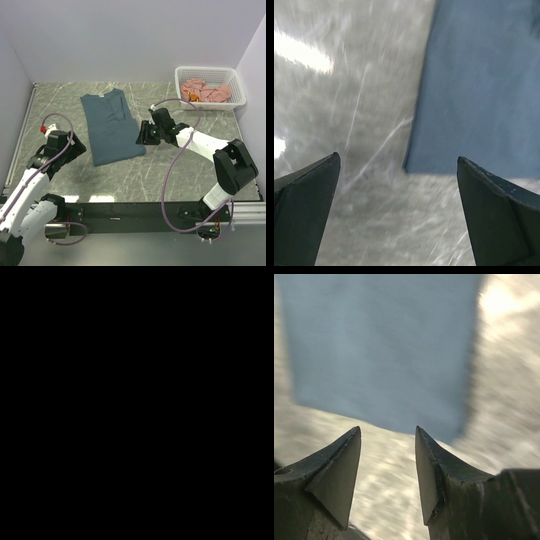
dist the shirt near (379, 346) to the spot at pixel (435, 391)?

7.6 centimeters

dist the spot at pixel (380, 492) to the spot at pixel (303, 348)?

22.1 centimeters

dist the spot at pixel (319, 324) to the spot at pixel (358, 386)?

9.3 centimeters

